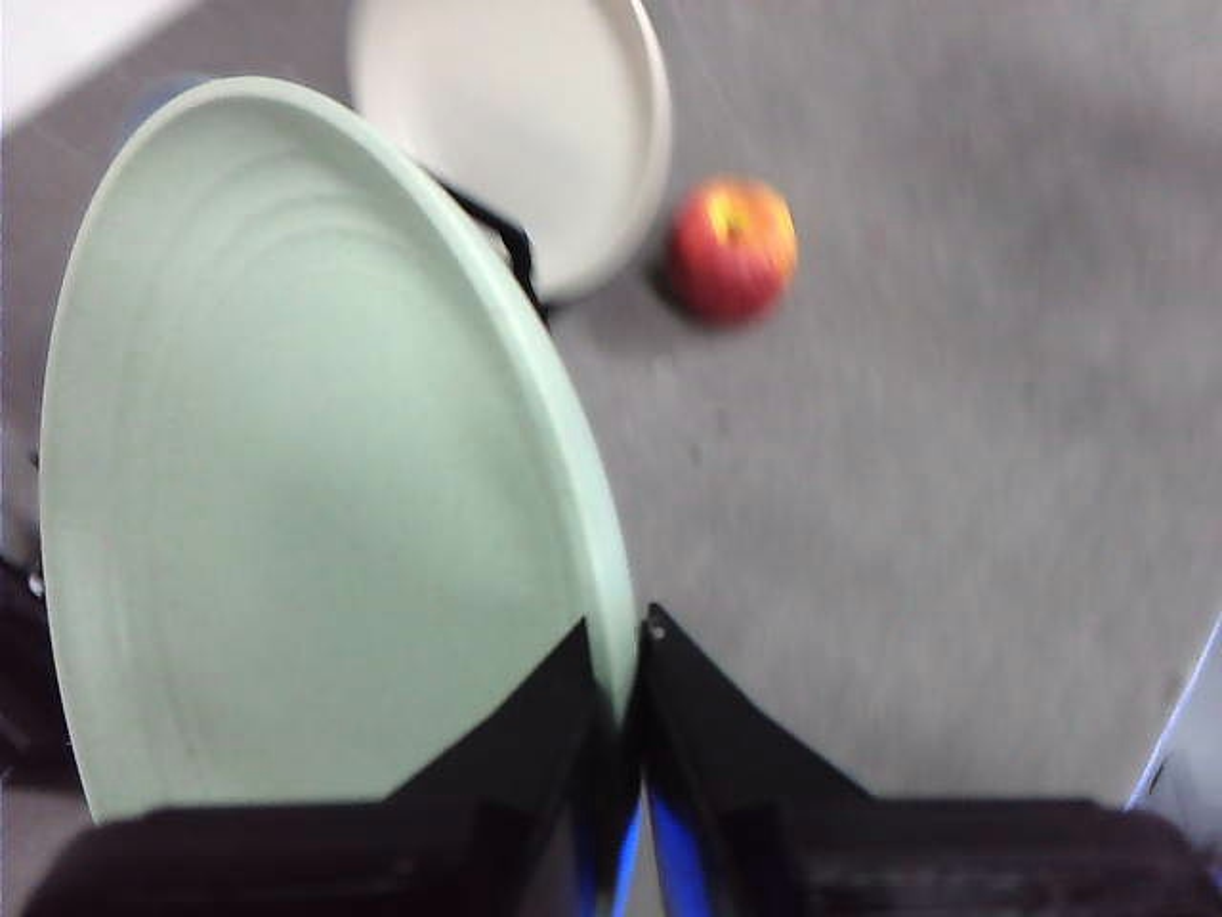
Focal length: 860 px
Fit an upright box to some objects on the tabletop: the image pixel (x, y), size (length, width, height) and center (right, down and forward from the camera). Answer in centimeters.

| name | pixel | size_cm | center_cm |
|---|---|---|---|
| red apple | [734, 243] | [8.3, 6.6, 5.8] | [6.7, -10.9, 48.8] |

